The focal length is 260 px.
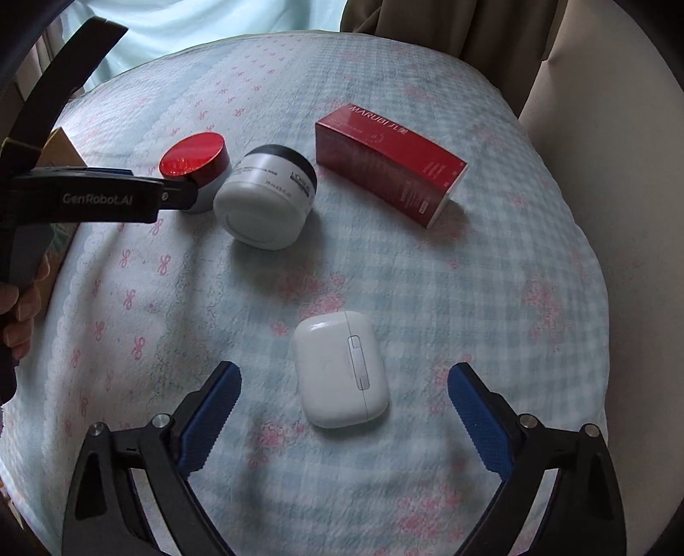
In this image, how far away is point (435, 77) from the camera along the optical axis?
276mm

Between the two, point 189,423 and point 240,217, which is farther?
point 240,217

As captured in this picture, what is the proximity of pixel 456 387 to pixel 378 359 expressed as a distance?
0.04m

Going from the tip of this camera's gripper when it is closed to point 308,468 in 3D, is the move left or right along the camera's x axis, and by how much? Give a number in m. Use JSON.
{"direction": "left", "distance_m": 0.018}

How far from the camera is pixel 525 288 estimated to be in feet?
0.51

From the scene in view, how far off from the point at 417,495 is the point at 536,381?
10.4 centimetres

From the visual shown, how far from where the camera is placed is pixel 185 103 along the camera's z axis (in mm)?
227

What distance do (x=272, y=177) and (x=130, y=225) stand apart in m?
0.15

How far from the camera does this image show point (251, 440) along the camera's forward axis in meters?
0.12

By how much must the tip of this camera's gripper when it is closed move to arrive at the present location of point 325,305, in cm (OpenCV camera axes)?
(-1.1, -3.0, 1.9)

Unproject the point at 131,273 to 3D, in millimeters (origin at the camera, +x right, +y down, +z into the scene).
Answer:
(-158, -14, 149)

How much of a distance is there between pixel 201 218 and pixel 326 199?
93mm

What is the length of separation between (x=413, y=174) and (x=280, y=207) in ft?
0.27

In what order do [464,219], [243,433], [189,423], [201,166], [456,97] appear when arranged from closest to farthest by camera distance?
[189,423] → [243,433] → [201,166] → [464,219] → [456,97]

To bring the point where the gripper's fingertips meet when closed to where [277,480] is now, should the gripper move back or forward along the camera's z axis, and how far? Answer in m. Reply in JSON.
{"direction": "back", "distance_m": 0.022}

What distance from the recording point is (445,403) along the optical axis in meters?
0.13

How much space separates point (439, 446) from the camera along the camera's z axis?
0.12 metres

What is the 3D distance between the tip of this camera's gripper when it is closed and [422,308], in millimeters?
56

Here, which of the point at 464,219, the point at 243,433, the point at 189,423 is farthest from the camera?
the point at 464,219

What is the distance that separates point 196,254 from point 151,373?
8.4 centimetres

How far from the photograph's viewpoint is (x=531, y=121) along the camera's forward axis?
402 millimetres

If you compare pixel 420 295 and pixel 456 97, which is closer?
pixel 420 295

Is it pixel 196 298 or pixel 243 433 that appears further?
pixel 196 298

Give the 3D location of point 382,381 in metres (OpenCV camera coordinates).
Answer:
(0.019, 0.042, 0.120)

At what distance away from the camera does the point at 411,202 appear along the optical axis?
161 millimetres

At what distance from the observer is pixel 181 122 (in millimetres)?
209

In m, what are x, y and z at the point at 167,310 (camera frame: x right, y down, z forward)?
(-0.112, 0.011, 0.141)
